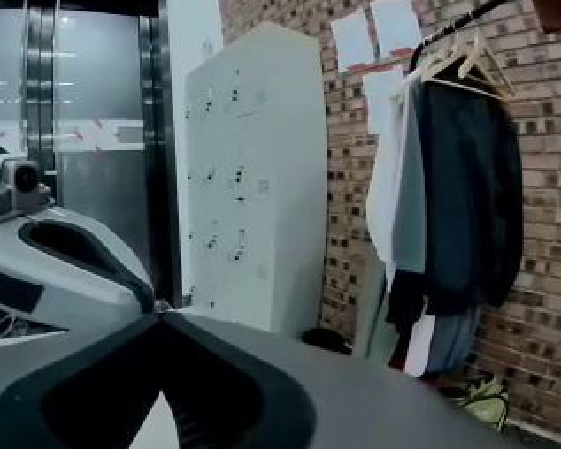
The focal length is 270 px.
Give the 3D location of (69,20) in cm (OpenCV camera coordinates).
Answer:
(-145.3, -157.4, 122.0)

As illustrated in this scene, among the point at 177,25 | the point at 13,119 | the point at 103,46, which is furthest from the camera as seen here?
the point at 177,25

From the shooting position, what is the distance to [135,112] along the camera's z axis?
1.767m

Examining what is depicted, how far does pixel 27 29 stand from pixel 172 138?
1458 mm

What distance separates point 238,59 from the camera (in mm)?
1343

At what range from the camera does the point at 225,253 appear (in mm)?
1696

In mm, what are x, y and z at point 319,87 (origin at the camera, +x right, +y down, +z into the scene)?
(264, -766, 1496)

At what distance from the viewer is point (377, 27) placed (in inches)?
47.27

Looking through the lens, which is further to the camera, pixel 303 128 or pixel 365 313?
pixel 303 128

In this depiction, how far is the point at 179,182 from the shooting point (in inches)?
76.27

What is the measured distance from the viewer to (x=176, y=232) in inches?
78.13

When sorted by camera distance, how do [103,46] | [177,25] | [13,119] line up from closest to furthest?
1. [13,119]
2. [103,46]
3. [177,25]

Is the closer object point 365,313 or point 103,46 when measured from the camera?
point 365,313

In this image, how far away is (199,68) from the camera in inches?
63.33

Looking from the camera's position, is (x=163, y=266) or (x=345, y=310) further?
(x=163, y=266)

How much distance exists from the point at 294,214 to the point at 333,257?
420 millimetres

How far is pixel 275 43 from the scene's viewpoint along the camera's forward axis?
122.8cm

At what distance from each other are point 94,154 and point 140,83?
716mm

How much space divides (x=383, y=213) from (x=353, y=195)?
67.8 cm

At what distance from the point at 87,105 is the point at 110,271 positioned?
2082 mm

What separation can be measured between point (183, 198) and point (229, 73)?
101.7 cm

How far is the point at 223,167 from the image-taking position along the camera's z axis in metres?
1.591

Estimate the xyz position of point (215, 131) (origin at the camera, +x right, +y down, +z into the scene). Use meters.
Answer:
(-0.386, -0.586, 1.601)
